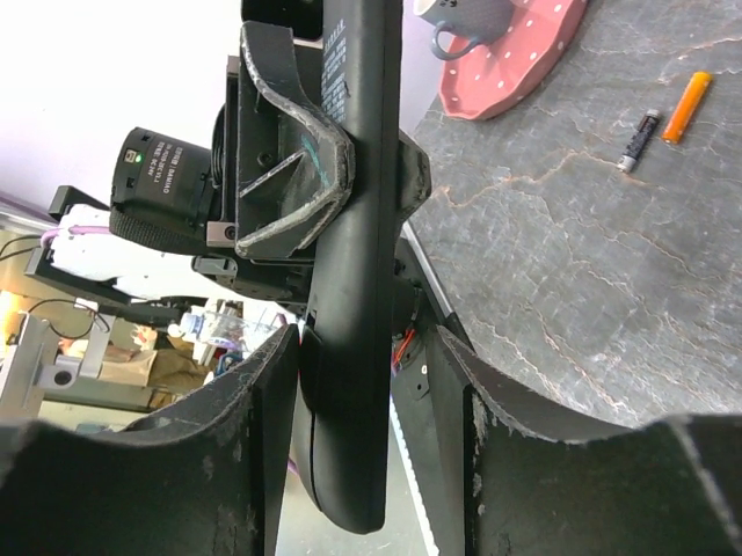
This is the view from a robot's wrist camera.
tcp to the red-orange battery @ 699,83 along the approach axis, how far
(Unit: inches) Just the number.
7.2
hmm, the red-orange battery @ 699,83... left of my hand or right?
right
